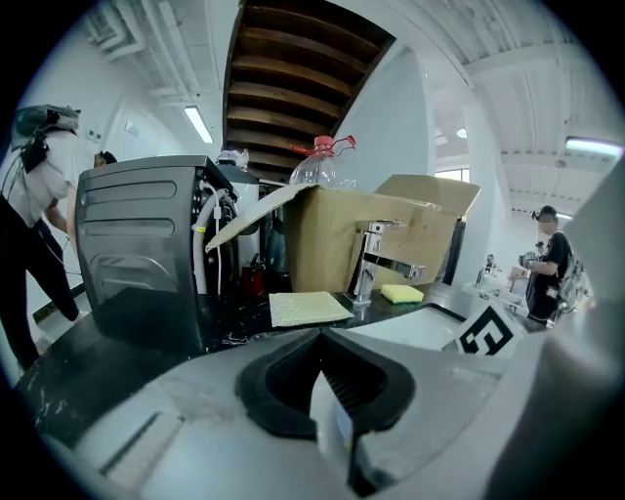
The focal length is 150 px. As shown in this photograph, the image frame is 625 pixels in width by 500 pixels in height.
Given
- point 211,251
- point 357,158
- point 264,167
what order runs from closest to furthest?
1. point 211,251
2. point 357,158
3. point 264,167

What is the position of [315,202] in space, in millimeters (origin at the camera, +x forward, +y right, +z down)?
(294, 2, -103)

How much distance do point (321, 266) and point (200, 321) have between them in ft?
0.82

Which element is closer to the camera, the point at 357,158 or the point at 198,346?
the point at 198,346

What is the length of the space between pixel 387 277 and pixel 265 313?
32.8 centimetres

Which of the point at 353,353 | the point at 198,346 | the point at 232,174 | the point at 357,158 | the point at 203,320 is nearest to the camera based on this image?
the point at 353,353

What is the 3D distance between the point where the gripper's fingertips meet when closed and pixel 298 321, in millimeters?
104

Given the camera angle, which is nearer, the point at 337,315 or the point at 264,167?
the point at 337,315

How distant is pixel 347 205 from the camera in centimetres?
28.4

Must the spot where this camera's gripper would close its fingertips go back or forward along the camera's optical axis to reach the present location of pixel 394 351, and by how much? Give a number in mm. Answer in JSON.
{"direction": "back", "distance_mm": 47}

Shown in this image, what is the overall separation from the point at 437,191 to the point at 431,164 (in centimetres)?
26.9

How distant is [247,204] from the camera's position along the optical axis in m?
1.01

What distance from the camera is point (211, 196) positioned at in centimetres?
35.0

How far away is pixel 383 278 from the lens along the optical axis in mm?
382

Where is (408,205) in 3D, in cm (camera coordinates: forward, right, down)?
(31.7, 22.9, -11.5)

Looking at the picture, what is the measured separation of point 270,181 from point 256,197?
15.57 inches

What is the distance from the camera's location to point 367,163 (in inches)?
44.27

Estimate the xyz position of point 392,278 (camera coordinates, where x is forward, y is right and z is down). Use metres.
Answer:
(0.394, 0.222, 0.077)

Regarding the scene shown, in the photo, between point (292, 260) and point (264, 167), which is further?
point (264, 167)

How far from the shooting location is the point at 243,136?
1368 mm

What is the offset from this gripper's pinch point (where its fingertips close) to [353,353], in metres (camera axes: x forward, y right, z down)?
(-0.040, 0.013, 0.002)

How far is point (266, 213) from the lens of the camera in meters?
0.23

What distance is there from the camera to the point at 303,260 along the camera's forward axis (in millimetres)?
382

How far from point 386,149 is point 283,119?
1161mm

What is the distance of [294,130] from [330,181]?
1.54m

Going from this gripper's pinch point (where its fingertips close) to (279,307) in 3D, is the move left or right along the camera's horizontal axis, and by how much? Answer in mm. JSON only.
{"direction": "left", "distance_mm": 64}

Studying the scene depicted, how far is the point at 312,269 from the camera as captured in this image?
1.168 ft
